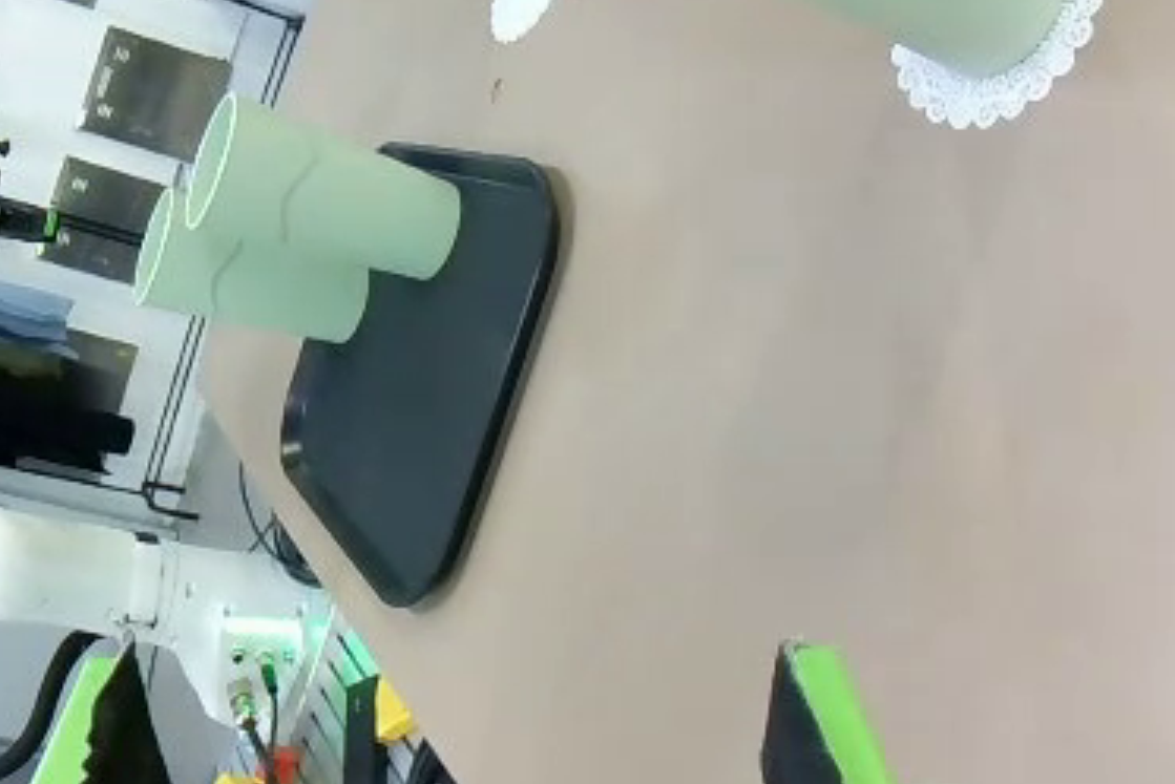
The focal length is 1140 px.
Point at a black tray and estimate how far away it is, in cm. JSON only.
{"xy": [401, 410], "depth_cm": 71.5}
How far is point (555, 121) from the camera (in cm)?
63.6
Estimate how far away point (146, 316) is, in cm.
437.1
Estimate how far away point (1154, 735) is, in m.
0.245
